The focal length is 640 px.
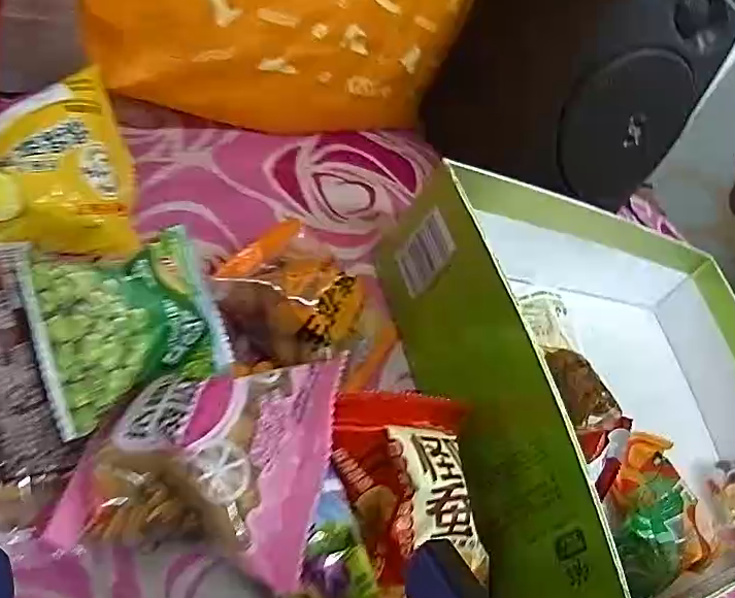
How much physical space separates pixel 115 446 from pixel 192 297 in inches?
2.51

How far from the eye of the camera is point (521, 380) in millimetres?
232

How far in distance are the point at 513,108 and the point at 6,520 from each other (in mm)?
339

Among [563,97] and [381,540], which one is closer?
[381,540]

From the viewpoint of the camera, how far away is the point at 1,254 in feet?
0.580

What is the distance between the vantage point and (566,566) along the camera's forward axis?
20.2 centimetres

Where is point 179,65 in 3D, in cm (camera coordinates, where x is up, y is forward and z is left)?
(10.8, 26.8, 8.0)

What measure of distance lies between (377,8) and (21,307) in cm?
25.4

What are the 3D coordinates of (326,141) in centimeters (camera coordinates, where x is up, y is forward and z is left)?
(9.4, 37.3, 2.2)

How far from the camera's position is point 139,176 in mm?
280

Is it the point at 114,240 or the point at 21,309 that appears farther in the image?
the point at 114,240

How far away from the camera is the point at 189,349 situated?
0.634 ft

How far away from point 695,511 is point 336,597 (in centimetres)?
23.5

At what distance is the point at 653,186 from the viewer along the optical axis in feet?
2.209

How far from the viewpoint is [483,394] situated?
24.9 centimetres

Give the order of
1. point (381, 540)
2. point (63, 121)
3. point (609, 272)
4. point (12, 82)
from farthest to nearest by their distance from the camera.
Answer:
point (609, 272) > point (12, 82) > point (63, 121) > point (381, 540)

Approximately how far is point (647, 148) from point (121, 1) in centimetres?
32.1

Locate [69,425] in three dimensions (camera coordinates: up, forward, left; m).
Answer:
(-0.036, 0.165, 0.085)

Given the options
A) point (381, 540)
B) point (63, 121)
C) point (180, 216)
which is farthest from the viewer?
point (180, 216)

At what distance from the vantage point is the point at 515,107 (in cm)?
36.6

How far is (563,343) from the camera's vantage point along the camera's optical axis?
13.14 inches

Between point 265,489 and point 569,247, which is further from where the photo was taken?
point 569,247

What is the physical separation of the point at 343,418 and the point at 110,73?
0.597 ft
